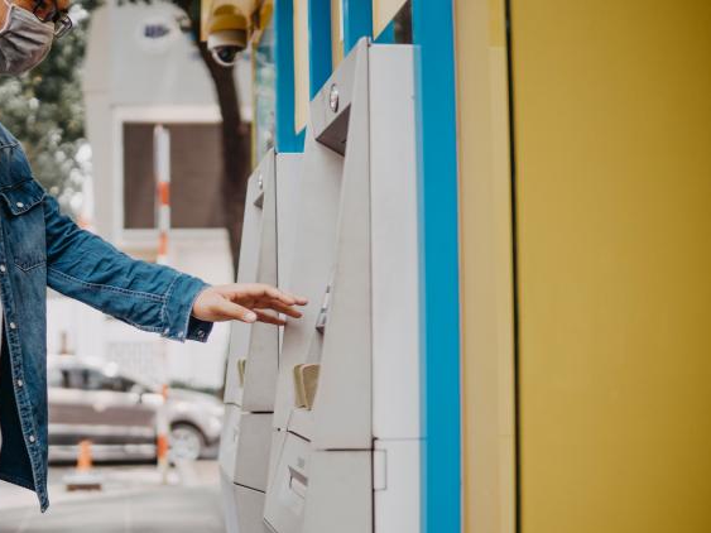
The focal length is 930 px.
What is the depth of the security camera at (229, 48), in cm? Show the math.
Opposite edges: (206, 47), (247, 47)
Real size ≈ 24.3 cm
Size in pixels = 247 − 206 = 41 px
Distance from the camera = focal length × real size / size in pixels = 930 × 24.3 / 41 = 551.2 cm
